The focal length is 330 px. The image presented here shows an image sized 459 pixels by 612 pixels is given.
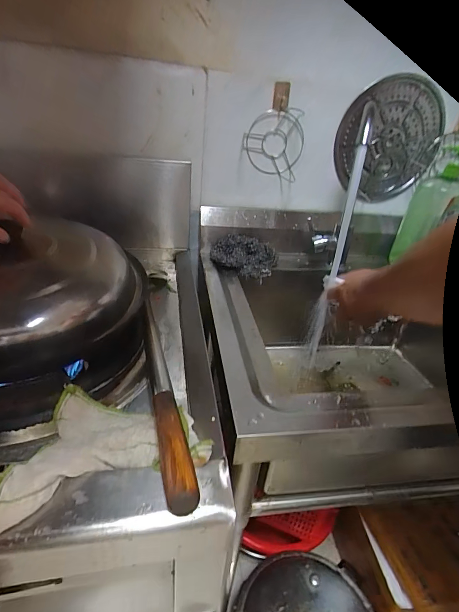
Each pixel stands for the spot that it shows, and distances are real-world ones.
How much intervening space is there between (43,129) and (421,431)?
911 millimetres

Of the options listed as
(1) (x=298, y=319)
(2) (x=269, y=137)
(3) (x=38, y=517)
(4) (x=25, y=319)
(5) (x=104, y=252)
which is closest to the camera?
(3) (x=38, y=517)

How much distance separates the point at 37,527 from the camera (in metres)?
0.265

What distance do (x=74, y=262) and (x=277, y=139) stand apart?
536mm

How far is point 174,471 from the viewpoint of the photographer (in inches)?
11.17

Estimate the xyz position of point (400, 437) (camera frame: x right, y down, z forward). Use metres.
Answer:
(0.205, 0.158, 0.401)

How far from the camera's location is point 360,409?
0.409 meters

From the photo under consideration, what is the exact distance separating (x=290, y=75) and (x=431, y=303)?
59.9 cm

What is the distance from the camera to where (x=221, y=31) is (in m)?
0.616

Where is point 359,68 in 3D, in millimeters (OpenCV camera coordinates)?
(265, -485, 681)

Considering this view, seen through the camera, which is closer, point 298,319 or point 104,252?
point 104,252

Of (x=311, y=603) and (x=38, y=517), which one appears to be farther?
(x=311, y=603)

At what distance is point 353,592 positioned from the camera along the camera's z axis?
0.736m

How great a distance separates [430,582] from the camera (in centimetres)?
73.3

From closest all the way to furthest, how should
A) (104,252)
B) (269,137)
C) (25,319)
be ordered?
(25,319)
(104,252)
(269,137)

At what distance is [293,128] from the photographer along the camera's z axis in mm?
746

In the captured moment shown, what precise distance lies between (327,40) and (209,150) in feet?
0.999

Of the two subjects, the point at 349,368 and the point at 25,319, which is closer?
the point at 25,319

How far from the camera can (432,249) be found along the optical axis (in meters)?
0.312

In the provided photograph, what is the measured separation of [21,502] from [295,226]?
746mm

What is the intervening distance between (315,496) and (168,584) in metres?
0.275

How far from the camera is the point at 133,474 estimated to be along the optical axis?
31.1cm

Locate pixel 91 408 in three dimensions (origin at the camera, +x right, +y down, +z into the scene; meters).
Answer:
(-0.162, 0.120, 0.390)
